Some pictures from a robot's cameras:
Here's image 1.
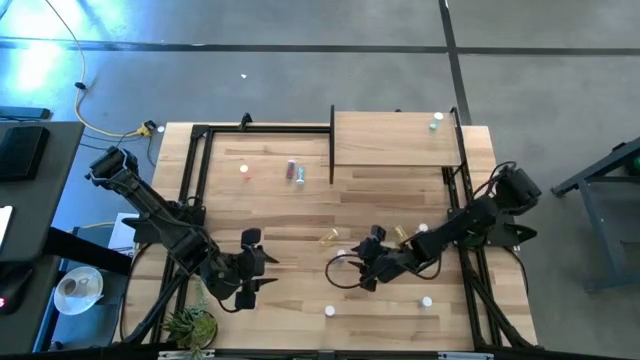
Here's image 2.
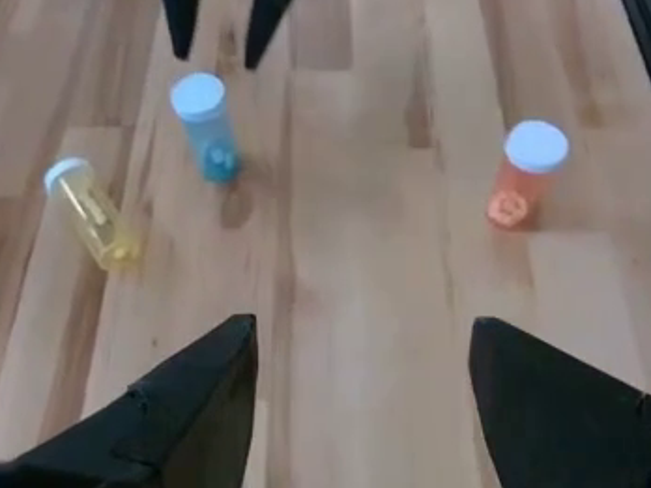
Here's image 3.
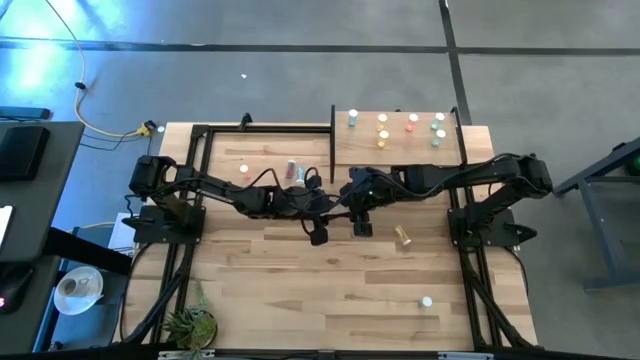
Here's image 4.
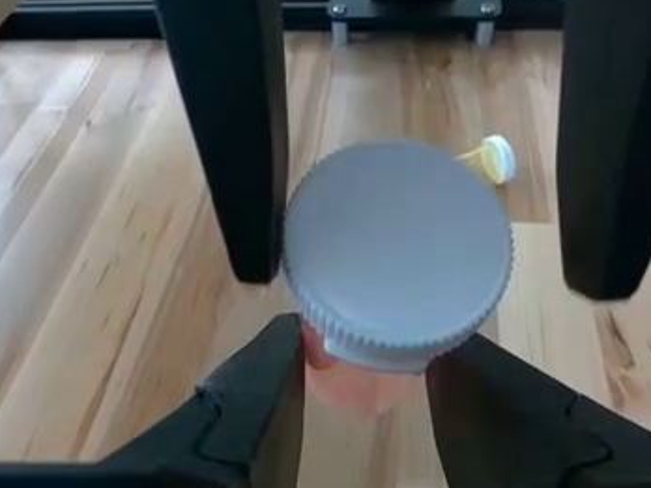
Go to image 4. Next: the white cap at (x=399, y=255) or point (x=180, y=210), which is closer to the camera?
the white cap at (x=399, y=255)

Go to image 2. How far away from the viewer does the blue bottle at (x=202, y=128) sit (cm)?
approximately 30.0 centimetres

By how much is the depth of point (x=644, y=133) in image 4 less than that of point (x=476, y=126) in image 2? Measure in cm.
28.6 centimetres

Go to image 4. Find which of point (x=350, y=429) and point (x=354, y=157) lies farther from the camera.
point (x=350, y=429)

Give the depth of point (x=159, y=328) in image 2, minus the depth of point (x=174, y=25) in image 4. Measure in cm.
22.4 centimetres

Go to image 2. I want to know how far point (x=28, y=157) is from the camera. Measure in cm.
approximately 35.0 centimetres

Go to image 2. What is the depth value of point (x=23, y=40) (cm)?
approximately 39.9 centimetres

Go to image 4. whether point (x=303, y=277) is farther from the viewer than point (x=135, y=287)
no

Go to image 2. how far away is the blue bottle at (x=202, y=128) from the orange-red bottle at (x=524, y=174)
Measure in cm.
approximately 15.5 centimetres

